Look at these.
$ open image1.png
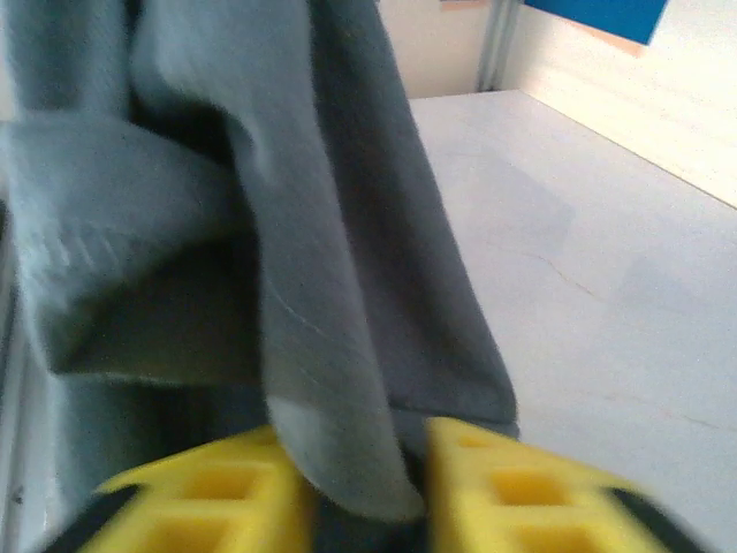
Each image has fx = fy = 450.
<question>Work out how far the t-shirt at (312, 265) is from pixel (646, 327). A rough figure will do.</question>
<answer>39cm.</answer>
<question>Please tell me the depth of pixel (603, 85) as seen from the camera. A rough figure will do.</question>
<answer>64cm.</answer>
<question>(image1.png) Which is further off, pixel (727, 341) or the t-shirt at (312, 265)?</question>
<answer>Pixel (727, 341).</answer>
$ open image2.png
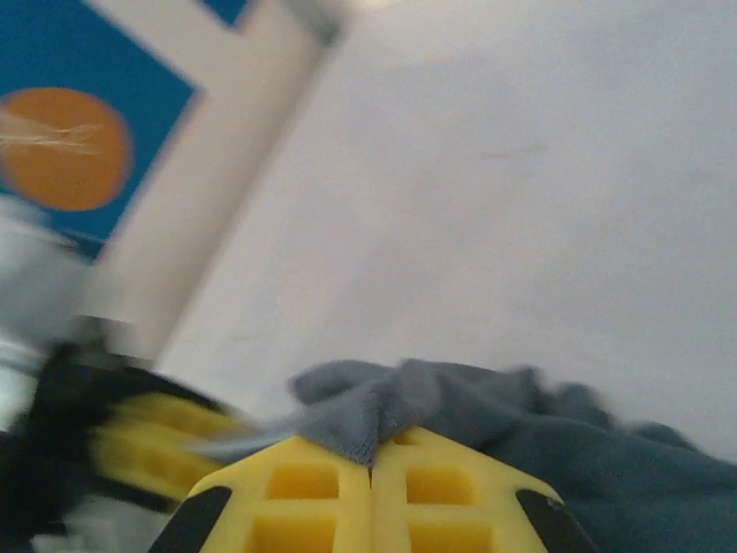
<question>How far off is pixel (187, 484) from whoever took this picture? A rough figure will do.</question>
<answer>16cm.</answer>
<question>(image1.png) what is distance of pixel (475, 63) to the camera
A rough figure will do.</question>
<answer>81cm.</answer>
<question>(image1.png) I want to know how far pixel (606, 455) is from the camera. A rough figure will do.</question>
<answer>28cm.</answer>
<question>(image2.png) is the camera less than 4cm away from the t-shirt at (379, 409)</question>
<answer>No.</answer>
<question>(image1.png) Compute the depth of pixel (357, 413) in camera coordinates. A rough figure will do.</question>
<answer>6cm.</answer>
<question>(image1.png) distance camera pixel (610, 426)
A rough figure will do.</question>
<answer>30cm.</answer>
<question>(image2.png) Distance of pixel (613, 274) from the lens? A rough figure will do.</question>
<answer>31cm.</answer>
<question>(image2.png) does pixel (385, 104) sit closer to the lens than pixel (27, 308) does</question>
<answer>No.</answer>
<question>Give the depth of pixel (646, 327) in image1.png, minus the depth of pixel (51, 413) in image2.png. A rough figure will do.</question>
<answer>21cm.</answer>
